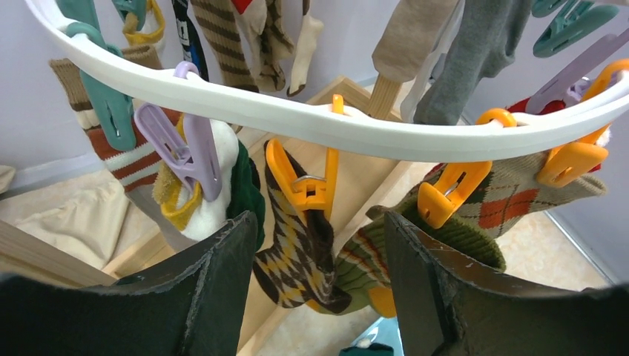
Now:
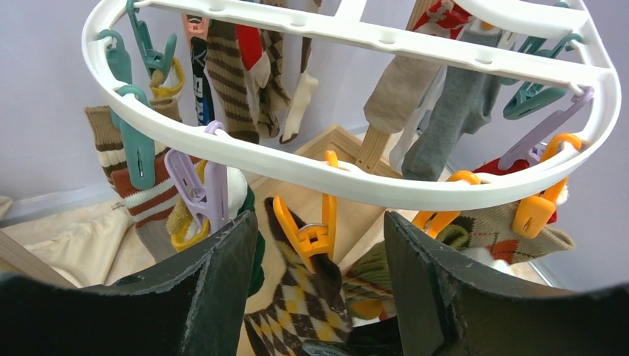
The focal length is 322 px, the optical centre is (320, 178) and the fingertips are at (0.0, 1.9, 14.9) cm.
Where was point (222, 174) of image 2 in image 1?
[206, 129]
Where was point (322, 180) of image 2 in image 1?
[321, 130]
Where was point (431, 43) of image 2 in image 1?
out of view
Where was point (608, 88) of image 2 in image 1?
out of view
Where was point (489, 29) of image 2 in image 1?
out of view
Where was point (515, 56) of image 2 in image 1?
out of view
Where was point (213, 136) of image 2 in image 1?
[184, 80]
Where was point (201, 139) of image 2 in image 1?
[169, 84]
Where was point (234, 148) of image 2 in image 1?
[211, 94]
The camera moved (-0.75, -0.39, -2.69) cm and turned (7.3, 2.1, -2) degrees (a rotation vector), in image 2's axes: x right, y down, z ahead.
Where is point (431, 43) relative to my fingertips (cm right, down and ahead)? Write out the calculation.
In image 1: out of view, so can't triangulate
Depth by eye ≈ 20.4 cm
Right of the camera = (x - centre x) * depth / focal length = (431 - 320) * 20.4 / 322 = 7.0 cm
Down from the camera = (y - centre y) * depth / focal length = (43 - 178) * 20.4 / 322 = -8.6 cm
From the fingertips = (right, down, depth) - fingertips = (7.0, -8.6, 20.4) - (0.0, 1.9, 14.9) = (7.0, -10.5, 5.5) cm
Would closing now pinch that exact spot? no
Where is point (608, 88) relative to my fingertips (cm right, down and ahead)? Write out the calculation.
In image 1: out of view, so can't triangulate
Depth by eye ≈ 17.3 cm
Right of the camera ≈ 15.7 cm
Down from the camera ≈ -4.9 cm
From the fingertips = (right, down, depth) - fingertips = (15.7, -4.9, 17.3) - (0.0, 1.9, 14.9) = (15.7, -6.8, 2.4) cm
Would closing now pinch that exact spot? no
